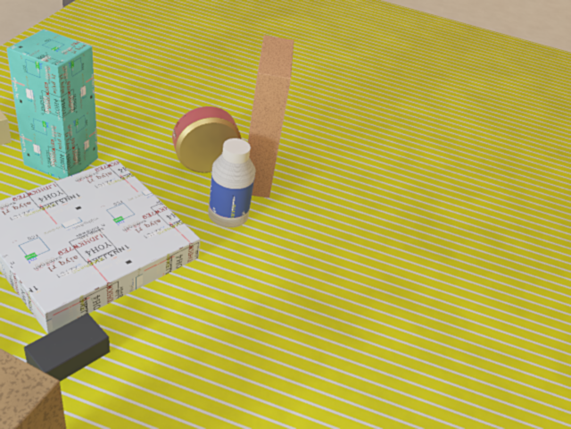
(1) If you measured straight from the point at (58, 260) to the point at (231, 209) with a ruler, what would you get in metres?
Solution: 0.201
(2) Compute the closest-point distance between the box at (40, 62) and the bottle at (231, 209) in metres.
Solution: 0.166
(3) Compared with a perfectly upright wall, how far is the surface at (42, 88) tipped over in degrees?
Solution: 0
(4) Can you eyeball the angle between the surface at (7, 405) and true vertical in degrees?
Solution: 90
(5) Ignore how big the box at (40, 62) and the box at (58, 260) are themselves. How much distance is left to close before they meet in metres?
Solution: 0.024
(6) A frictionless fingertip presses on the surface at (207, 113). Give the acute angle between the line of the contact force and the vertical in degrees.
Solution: 4
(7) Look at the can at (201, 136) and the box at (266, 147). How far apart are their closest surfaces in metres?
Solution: 0.008
